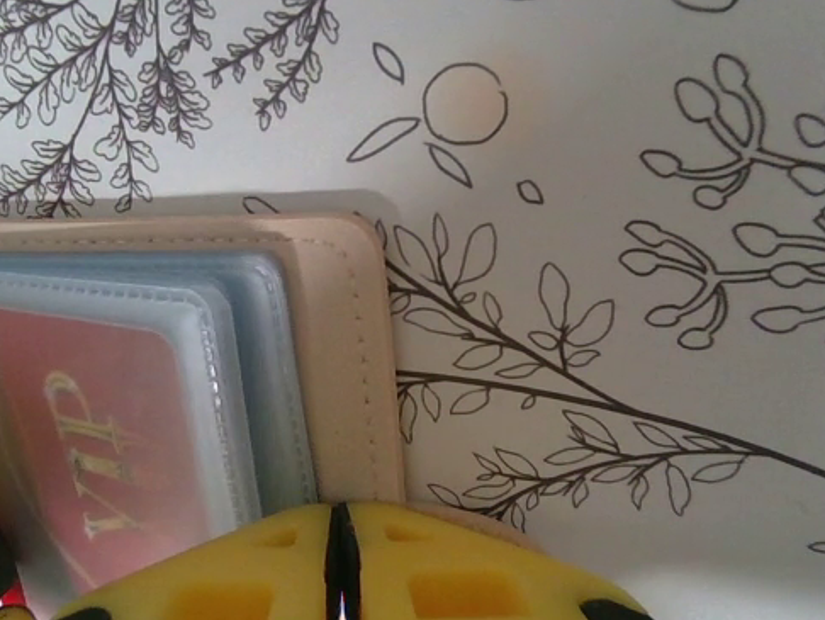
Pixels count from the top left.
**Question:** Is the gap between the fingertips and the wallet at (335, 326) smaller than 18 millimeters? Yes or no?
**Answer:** no

